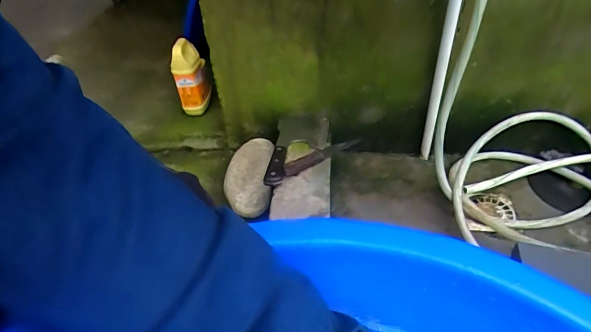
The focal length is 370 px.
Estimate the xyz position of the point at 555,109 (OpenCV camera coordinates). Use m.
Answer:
(0.704, -0.152, 0.997)

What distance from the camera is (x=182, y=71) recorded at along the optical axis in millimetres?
1035

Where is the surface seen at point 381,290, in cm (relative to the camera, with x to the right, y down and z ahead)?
(6.6, 9.6, 28.4)

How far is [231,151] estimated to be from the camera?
109.9cm

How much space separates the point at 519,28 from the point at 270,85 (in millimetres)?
580

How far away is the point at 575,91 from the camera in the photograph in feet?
3.101

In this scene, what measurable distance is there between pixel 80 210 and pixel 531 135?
1.137 metres

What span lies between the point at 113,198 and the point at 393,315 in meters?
0.232

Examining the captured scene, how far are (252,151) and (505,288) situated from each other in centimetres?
79.5

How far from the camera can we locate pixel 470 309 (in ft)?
0.853

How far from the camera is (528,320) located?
23.3 cm

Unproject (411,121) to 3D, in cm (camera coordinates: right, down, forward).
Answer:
(31.3, -12.1, 98.9)

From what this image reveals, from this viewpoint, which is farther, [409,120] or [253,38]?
[409,120]

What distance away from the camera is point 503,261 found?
0.237 metres

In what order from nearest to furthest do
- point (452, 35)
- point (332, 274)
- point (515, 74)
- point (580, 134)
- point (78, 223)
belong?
point (78, 223) → point (332, 274) → point (452, 35) → point (515, 74) → point (580, 134)

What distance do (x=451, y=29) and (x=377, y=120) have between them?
292 millimetres

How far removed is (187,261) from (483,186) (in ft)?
3.107

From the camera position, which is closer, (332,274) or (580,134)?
(332,274)

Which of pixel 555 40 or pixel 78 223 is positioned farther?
pixel 555 40

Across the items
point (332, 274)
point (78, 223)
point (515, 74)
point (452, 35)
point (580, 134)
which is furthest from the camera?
point (580, 134)

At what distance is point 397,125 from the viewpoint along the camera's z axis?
1.002 metres

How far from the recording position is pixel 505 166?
106.1 cm

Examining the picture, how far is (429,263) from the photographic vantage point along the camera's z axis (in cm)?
24.8
